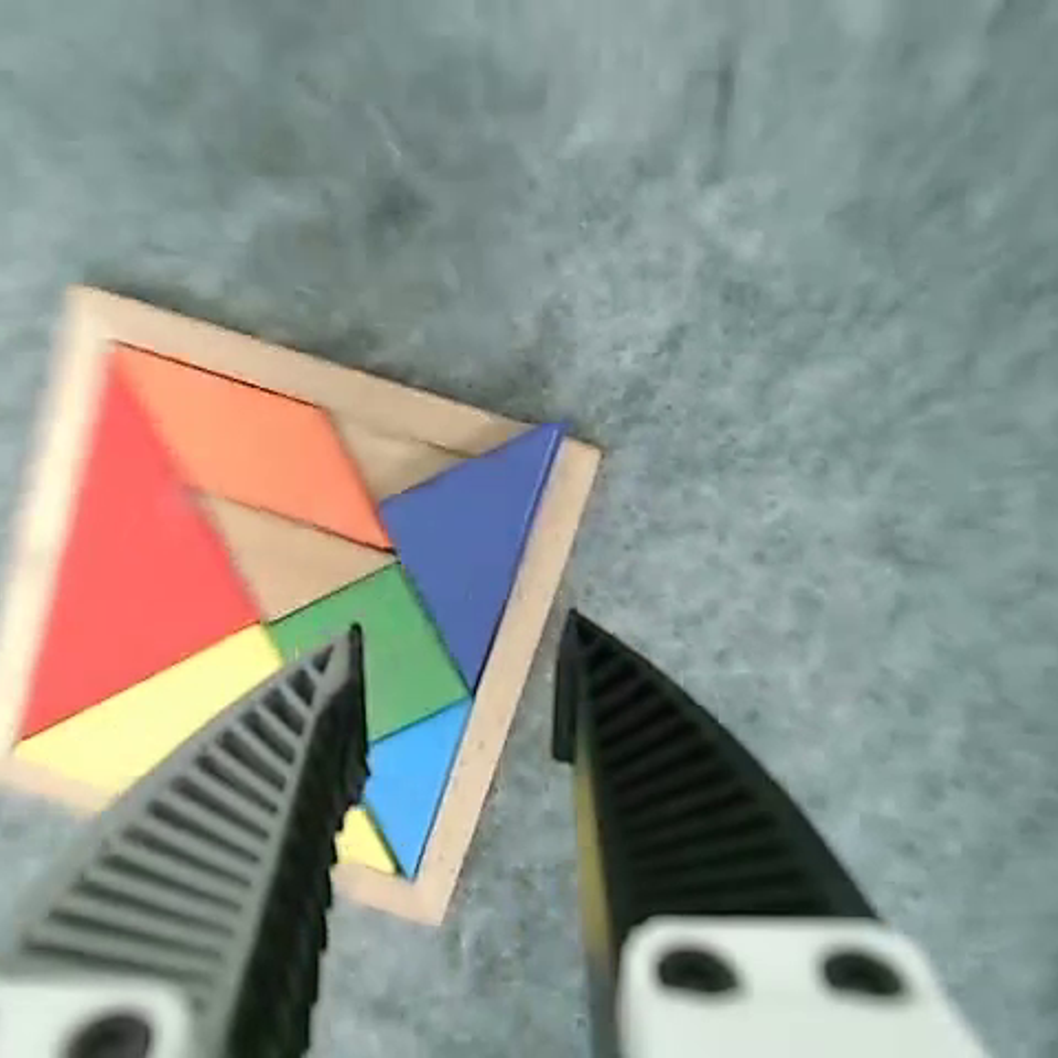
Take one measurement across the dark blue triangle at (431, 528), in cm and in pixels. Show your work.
True span ≈ 3.3 cm
Endpoints: (381, 512), (520, 557)
Span in the image = √((520 − 381)² + (557 − 512)²) = 146 px
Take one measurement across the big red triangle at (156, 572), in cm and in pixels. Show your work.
True span ≈ 4.6 cm
Endpoints: (62, 550), (248, 594)
Span in the image = √((248 − 62)² + (594 − 550)²) = 191 px
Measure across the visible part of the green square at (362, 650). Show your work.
True span ≈ 3.6 cm
Endpoints: (334, 593), (401, 727)
Span in the image = √((401 − 334)² + (727 − 593)²) = 150 px
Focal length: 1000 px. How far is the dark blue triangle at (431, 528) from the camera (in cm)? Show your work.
Depth = focal length × true span ÷ span in the image = 1000 × 3.3 ÷ 146 = 22.6 cm
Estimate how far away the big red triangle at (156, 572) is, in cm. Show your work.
Depth = focal length × true span ÷ span in the image = 1000 × 4.6 ÷ 191 = 24.1 cm
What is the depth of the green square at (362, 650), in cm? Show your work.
Depth = focal length × true span ÷ span in the image = 1000 × 3.6 ÷ 150 = 24.0 cm
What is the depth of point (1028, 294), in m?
0.211
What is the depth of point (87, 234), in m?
0.233
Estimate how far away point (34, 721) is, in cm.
24.9
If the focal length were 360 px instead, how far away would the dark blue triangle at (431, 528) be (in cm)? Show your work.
Depth = focal length × true span ÷ span in the image = 360 × 3.3 ÷ 146 = 8.1 cm
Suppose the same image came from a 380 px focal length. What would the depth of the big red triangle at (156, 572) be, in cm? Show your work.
Depth = focal length × true span ÷ span in the image = 380 × 4.6 ÷ 191 = 9.2 cm
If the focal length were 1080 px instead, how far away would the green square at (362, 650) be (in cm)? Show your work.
Depth = focal length × true span ÷ span in the image = 1080 × 3.6 ÷ 150 = 25.9 cm
